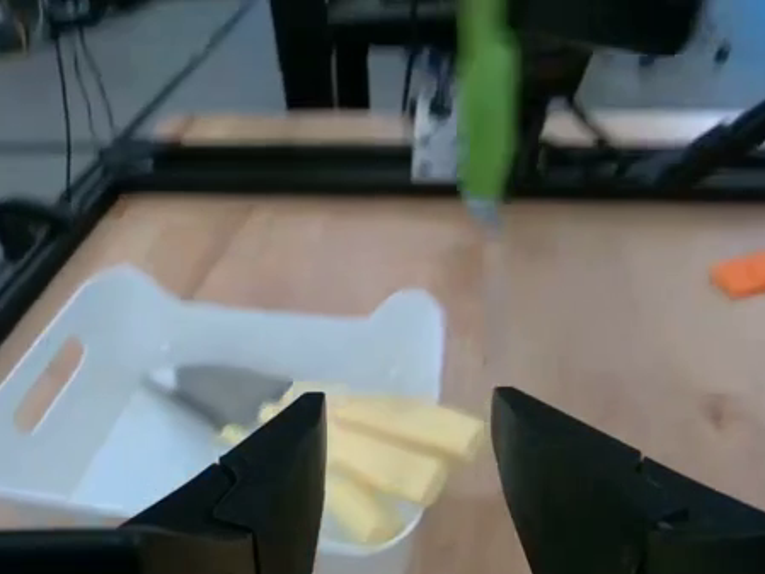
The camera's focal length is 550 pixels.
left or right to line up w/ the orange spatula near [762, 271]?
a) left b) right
b) right

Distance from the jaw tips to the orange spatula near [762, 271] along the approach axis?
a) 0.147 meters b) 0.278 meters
b) 0.278 meters

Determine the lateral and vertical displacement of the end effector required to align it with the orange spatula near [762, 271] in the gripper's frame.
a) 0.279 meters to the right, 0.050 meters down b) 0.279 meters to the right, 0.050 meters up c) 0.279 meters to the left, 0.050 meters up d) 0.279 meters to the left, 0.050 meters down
a) 0.279 meters to the right, 0.050 meters down

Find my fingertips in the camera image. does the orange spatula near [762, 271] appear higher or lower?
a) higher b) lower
a) higher

